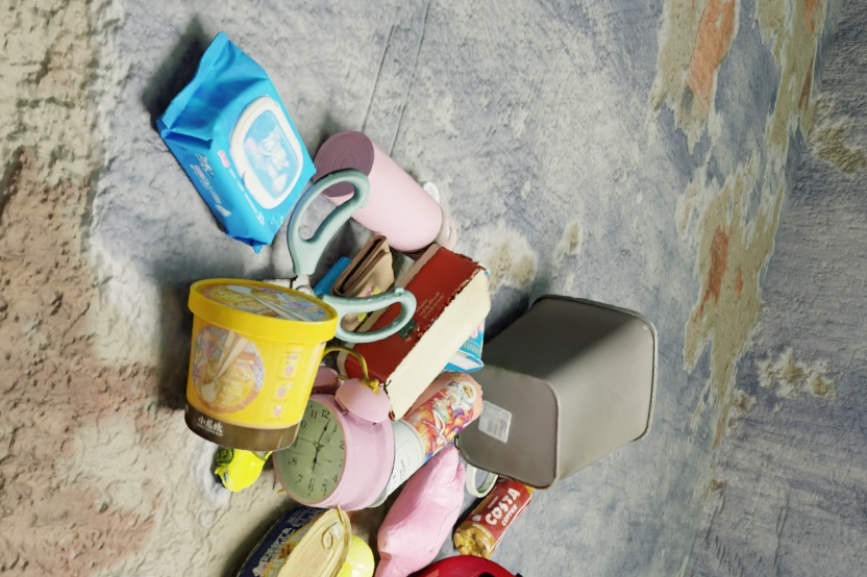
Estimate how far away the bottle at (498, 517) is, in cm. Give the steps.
Opposite edges: (517, 482), (463, 555)
Actual size across the view ~ 12.9 cm
Size in pixels = sqrt((517 - 463)**2 + (555 - 482)**2) = 91 px
Focal length ~ 960 px
Distance = focal length * actual size / size in pixels = 960 * 12.9 / 91 = 136.1 cm
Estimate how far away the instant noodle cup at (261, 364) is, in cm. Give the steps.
Opposite edges: (261, 281), (261, 451)
Actual size across the view ~ 13.8 cm
Size in pixels = 451 - 281 = 170 px
Distance = focal length * actual size / size in pixels = 960 * 13.8 / 170 = 77.9 cm
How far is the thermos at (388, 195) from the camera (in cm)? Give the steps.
Opposite edges: (328, 138), (451, 249)
Actual size across the view ~ 16.2 cm
Size in pixels = sqrt((451 - 328)**2 + (249 - 138)**2) = 166 px
Distance = focal length * actual size / size in pixels = 960 * 16.2 / 166 = 93.7 cm
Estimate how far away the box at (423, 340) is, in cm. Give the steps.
Opposite edges: (475, 261), (374, 377)
Actual size across the view ~ 15.2 cm
Size in pixels = sqrt((475 - 374)**2 + (377 - 261)**2) = 154 px
Distance = focal length * actual size / size in pixels = 960 * 15.2 / 154 = 94.8 cm
